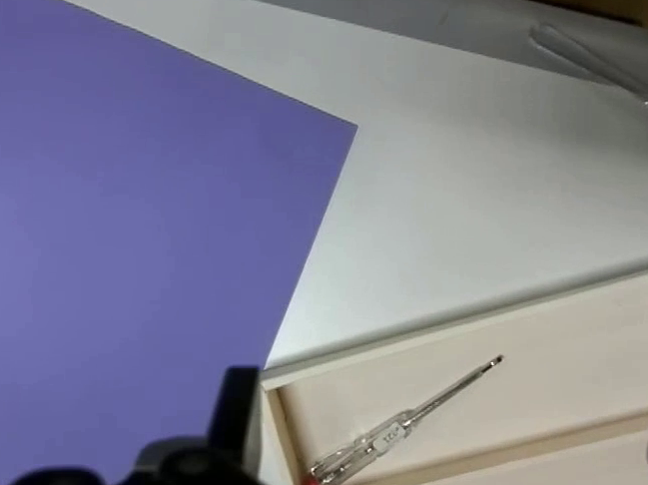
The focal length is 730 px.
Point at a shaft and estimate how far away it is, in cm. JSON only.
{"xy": [457, 387], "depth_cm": 43.9}
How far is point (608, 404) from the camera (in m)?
0.436
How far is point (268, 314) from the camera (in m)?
0.442
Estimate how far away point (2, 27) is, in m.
0.419
